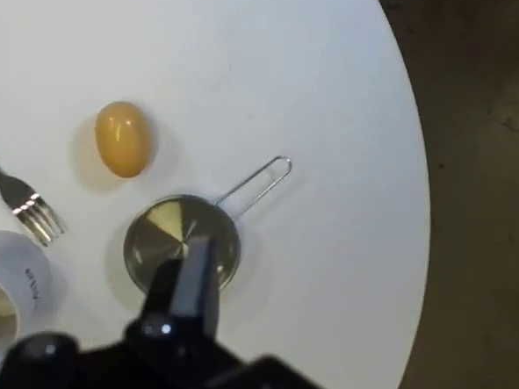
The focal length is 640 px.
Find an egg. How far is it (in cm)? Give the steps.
Position in the image: (123, 134)
Endpoints: (116, 102), (131, 176)
Span in pixels = √((131 − 116)² + (176 − 102)²) = 76 px
Real span ≈ 6.0 cm
Depth = focal length × real span ÷ span in pixels = 640 × 6.0 ÷ 76 = 50.5 cm
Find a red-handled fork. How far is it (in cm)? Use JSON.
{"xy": [21, 198], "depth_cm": 55.4}
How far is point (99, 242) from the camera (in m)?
0.571
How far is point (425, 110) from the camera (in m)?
1.355
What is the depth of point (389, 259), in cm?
59.4
